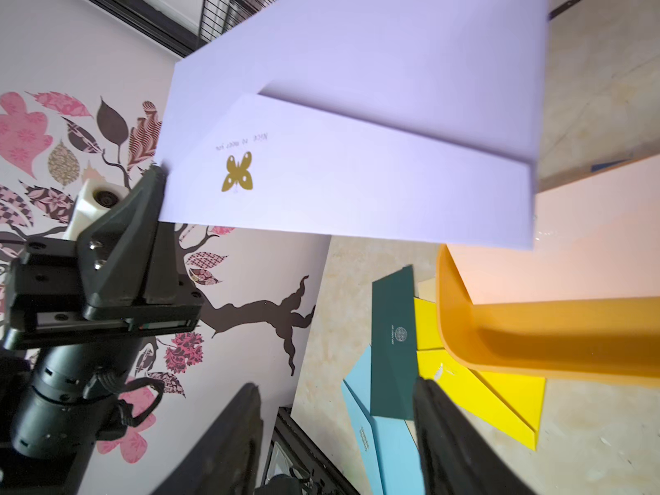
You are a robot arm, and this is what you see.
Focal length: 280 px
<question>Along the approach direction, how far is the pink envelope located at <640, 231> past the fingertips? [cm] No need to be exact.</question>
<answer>14 centimeters</answer>
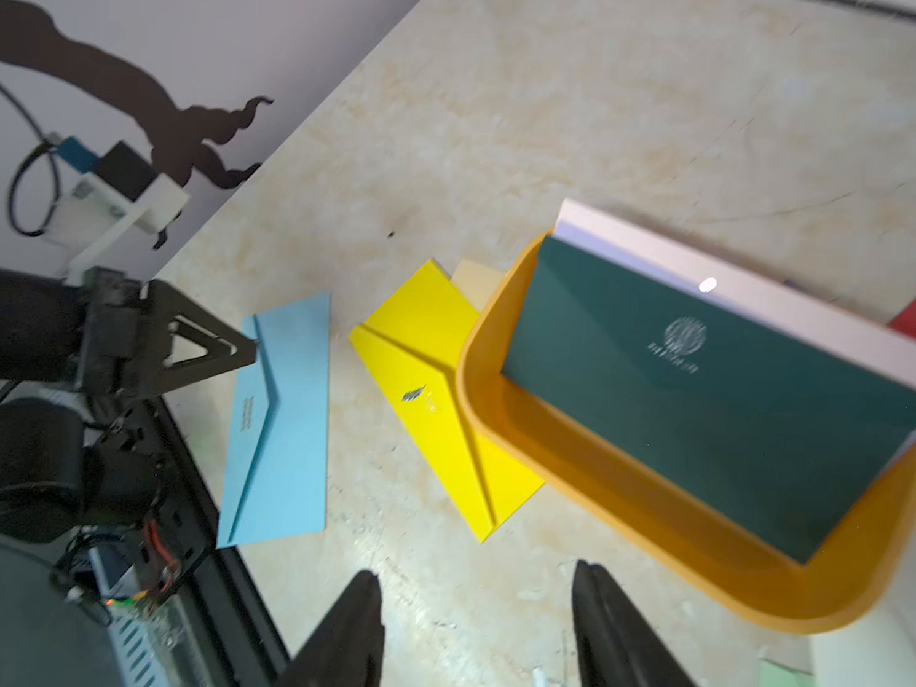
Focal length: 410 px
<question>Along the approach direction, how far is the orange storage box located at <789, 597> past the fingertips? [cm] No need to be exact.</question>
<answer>8 centimeters</answer>
